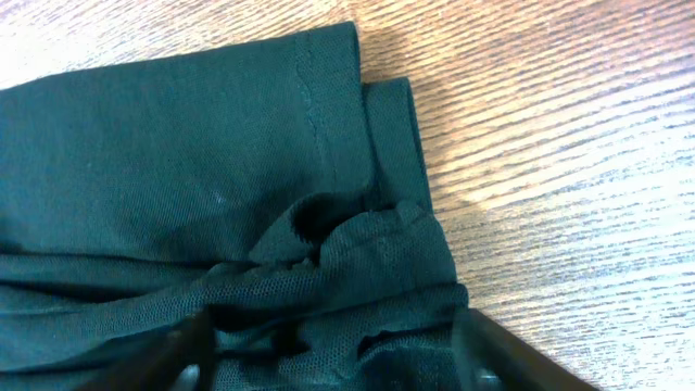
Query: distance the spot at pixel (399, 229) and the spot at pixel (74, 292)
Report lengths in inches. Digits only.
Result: 5.2
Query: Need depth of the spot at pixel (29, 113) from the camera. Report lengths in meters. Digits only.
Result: 0.142
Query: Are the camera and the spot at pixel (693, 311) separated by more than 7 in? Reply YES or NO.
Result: NO
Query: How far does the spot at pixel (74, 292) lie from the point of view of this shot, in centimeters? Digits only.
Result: 13.8
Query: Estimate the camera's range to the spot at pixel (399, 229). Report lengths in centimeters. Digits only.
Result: 10.1
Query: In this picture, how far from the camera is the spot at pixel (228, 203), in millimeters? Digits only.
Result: 127
